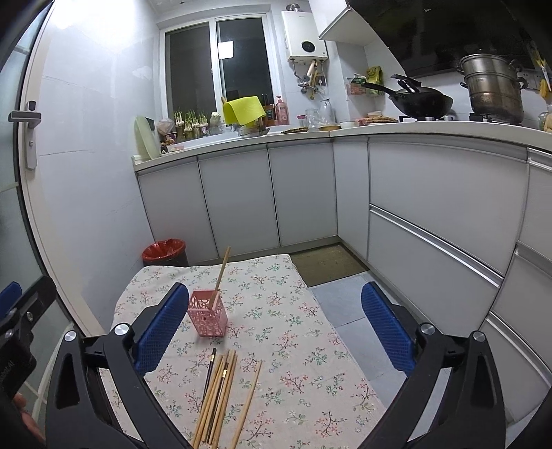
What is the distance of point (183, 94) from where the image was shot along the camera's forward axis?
1.474 meters

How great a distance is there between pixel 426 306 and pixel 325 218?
2.787ft

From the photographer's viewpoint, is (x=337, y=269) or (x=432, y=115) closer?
(x=432, y=115)

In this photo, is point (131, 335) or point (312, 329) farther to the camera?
point (312, 329)

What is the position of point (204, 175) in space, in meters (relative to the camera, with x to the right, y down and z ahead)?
(-0.400, -0.281, 1.119)

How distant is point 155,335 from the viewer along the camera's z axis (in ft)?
0.236

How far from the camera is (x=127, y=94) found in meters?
0.852

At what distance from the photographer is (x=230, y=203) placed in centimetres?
120.1

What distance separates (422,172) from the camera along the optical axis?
566mm

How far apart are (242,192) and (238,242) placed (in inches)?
12.16

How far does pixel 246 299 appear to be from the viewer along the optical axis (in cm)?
58.0

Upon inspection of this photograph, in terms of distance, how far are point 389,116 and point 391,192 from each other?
895 millimetres

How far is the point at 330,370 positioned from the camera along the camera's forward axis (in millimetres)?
332

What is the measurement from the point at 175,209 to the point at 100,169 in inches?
20.94

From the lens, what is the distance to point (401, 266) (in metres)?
0.764

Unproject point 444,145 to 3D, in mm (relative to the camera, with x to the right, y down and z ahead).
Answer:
(482, -232, 436)

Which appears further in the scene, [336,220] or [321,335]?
[336,220]

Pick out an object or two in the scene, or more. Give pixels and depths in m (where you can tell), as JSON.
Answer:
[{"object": "wok", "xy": [423, 99], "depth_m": 0.615}, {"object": "steel pot", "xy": [493, 86]}, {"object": "red-lined bin", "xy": [165, 250]}, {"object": "floral tablecloth", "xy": [293, 328], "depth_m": 0.460}, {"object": "pink perforated holder", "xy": [207, 319], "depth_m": 0.432}]
